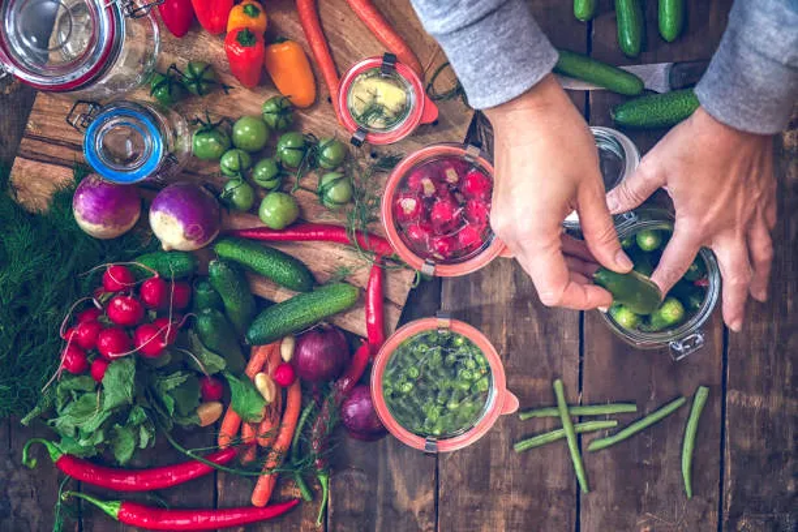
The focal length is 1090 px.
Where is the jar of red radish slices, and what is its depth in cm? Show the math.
Pixel: (442, 210)
Edges: (437, 144), (447, 275)
Size in the image = √((447 − 437)² + (275 − 144)²) = 131 px
Physical size ≈ 10.7 cm
Distance = focal length × physical size / size in the image = 1090 × 10.7 / 131 = 89.0 cm
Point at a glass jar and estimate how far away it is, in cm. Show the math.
Pixel: (699, 317)
Edges: (650, 207), (682, 357)
Size in the image = √((682 − 650)² + (357 − 207)²) = 153 px
Physical size ≈ 12.3 cm
Distance = focal length × physical size / size in the image = 1090 × 12.3 / 153 = 87.6 cm
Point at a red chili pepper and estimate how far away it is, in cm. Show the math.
Pixel: (127, 475)
Edges: (22, 462), (231, 459)
Size in the image = √((231 − 22)² + (462 − 459)²) = 209 px
Physical size ≈ 18.0 cm
Distance = focal length × physical size / size in the image = 1090 × 18.0 / 209 = 93.9 cm
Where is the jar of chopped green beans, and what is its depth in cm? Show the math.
Pixel: (440, 385)
Edges: (374, 360), (514, 411)
Size in the image = √((514 − 374)² + (411 − 360)²) = 149 px
Physical size ≈ 12.3 cm
Distance = focal length × physical size / size in the image = 1090 × 12.3 / 149 = 90.0 cm
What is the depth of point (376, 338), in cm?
91.8
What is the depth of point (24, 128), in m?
0.96
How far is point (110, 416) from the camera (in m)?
0.89
